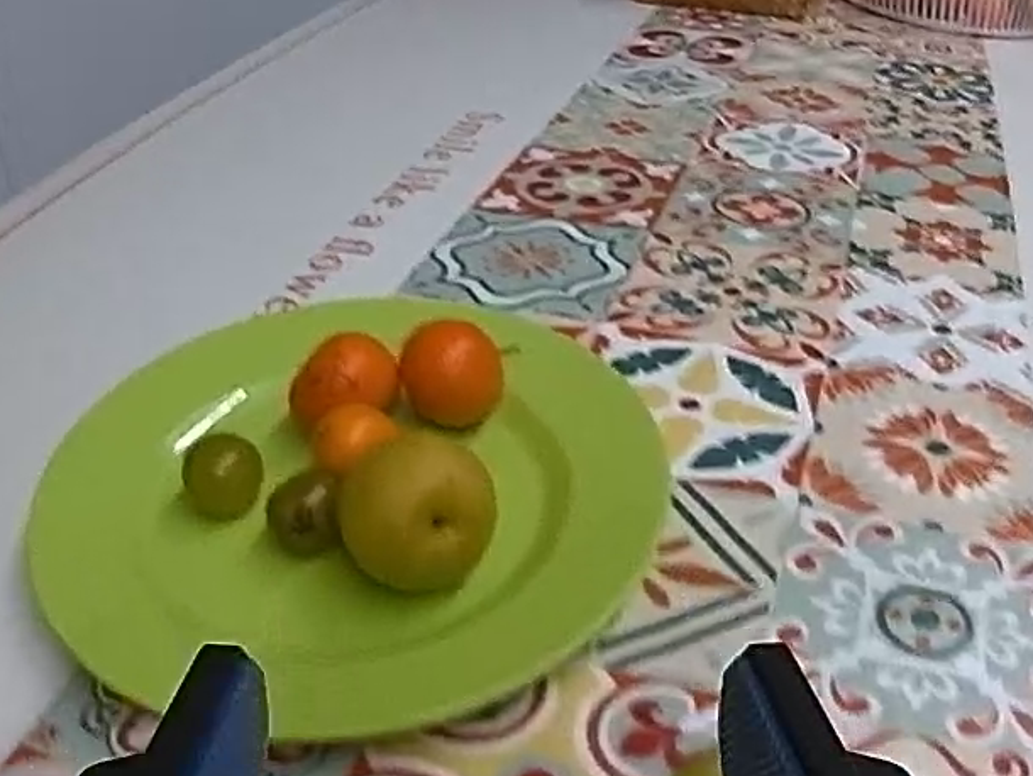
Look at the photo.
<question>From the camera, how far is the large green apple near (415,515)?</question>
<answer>I'd estimate 30.3 cm.</answer>
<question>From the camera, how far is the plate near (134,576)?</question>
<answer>I'd estimate 32.9 cm.</answer>
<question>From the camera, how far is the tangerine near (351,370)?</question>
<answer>I'd estimate 36.9 cm.</answer>
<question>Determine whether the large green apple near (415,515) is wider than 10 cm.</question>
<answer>No.</answer>
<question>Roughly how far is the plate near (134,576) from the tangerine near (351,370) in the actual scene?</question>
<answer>Straight line: 10.5 cm.</answer>
